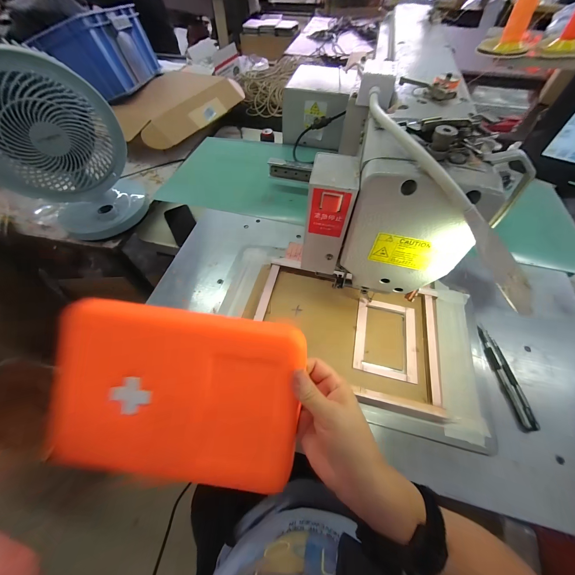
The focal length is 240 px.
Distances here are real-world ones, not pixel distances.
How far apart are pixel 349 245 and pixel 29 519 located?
0.671m

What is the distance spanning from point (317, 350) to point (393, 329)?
0.428 ft

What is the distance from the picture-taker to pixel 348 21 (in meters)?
1.496

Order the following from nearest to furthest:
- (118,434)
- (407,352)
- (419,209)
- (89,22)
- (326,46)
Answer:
(419,209)
(118,434)
(407,352)
(89,22)
(326,46)

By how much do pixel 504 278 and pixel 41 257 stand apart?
1235mm

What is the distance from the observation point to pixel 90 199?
21.47 inches

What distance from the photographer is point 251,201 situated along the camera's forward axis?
0.810m

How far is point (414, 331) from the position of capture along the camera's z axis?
391 mm

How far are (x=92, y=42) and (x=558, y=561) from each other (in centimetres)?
189.9

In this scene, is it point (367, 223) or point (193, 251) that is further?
point (193, 251)

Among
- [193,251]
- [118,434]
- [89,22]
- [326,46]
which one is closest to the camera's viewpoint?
[118,434]

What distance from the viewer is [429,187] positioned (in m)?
0.192

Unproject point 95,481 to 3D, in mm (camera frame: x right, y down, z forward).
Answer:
(-387, 392, 487)

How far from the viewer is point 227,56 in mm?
961

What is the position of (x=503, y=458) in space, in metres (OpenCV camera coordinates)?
(0.274, 0.217, 0.306)

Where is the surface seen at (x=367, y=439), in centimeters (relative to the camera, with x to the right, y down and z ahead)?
(7.3, 14.0, 22.1)

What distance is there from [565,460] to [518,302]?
0.262 metres

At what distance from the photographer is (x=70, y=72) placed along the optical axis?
1.257 ft

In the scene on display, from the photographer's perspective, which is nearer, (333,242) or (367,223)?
(367,223)

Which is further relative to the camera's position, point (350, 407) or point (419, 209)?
point (350, 407)

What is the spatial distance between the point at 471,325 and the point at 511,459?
18.2 cm

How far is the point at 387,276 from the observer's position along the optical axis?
0.279 meters

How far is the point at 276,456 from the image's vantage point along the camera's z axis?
9.81 inches
